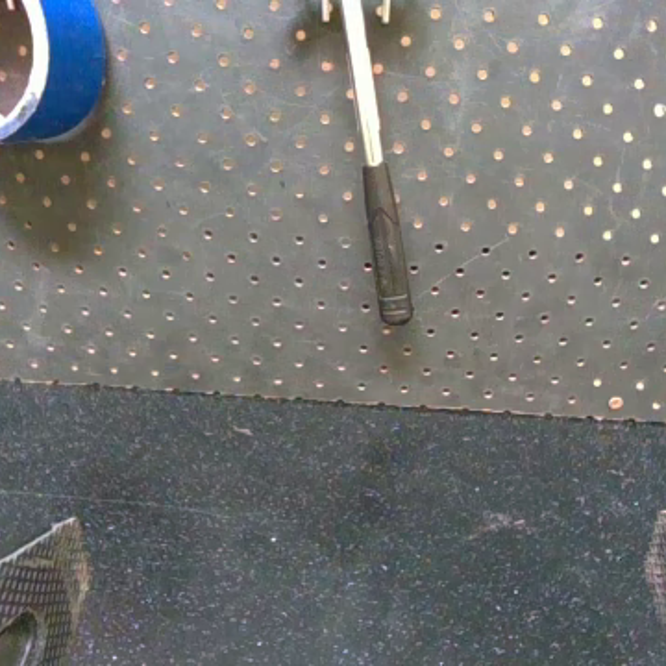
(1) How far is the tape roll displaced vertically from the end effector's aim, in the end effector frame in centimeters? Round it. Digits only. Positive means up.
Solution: +6
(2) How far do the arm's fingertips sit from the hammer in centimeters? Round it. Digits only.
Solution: 24
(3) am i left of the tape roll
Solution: no
